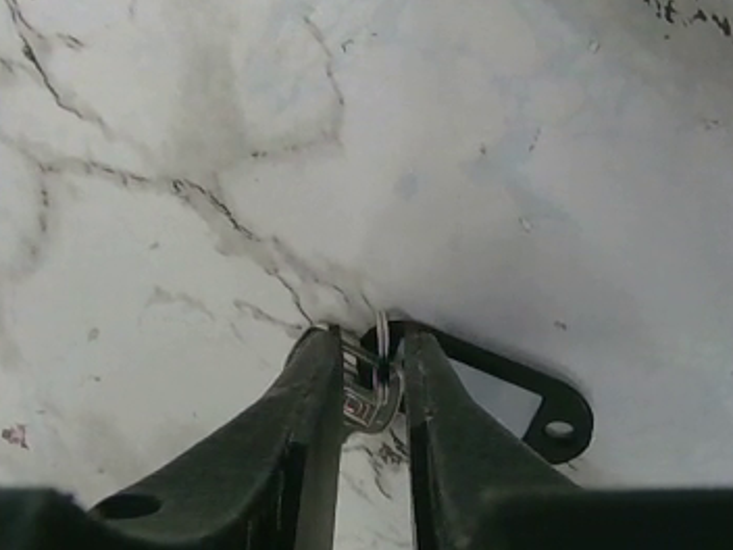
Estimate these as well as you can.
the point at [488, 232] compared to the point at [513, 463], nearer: point at [513, 463]
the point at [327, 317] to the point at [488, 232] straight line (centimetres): 4
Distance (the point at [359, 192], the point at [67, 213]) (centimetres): 6
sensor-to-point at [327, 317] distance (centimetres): 17
